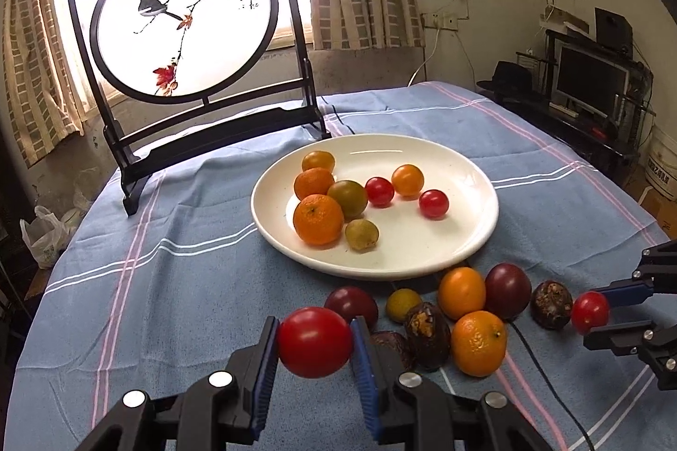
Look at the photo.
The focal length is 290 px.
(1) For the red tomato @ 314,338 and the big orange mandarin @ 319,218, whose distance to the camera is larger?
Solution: The big orange mandarin
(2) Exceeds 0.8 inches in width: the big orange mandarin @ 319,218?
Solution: Yes
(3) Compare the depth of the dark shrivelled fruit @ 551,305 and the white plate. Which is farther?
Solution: The white plate
